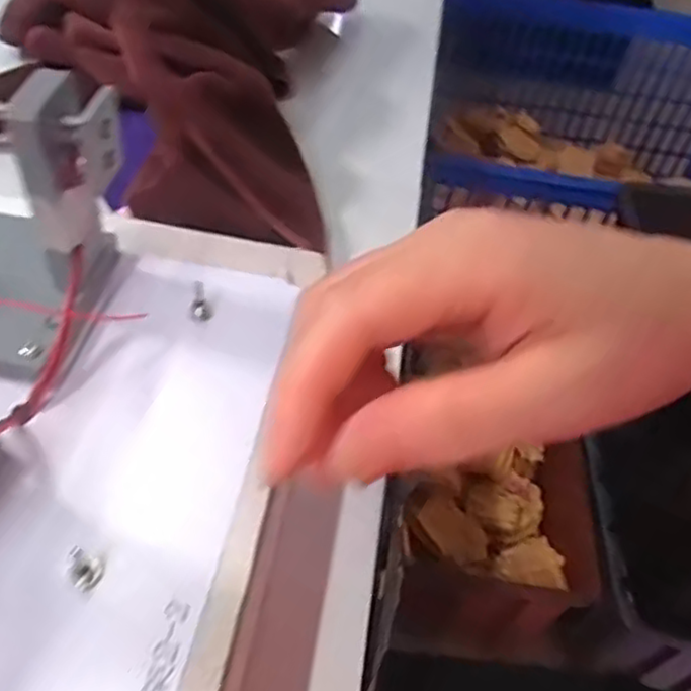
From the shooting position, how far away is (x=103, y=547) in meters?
0.204

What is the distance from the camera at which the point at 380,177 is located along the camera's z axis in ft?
1.451

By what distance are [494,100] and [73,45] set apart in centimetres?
132.9

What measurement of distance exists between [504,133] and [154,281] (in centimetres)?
142.8

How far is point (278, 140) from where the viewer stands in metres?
0.391

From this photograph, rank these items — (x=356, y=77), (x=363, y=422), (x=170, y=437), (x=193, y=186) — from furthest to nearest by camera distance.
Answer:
(x=356, y=77) > (x=193, y=186) > (x=170, y=437) > (x=363, y=422)

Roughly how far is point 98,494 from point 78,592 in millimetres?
30

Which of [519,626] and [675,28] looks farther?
[675,28]

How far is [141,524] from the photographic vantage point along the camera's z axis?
209 mm

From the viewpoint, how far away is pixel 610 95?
1.572 m

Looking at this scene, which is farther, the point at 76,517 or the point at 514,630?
the point at 514,630

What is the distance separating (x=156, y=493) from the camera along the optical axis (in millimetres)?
217

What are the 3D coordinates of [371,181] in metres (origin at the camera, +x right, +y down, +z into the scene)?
(0.016, -0.101, 0.439)

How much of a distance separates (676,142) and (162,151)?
1.582 metres

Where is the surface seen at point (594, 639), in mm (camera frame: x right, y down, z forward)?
(290, 344, 872)

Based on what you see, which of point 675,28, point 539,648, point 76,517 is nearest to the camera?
point 76,517

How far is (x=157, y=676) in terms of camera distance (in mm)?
186

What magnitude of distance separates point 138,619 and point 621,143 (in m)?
1.675

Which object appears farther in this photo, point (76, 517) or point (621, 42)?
point (621, 42)

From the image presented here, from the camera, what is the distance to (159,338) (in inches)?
10.08

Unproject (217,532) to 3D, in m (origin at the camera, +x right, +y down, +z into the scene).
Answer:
(-0.038, 0.055, 0.209)

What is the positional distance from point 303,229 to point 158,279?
121 mm

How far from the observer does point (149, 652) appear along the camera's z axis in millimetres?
189
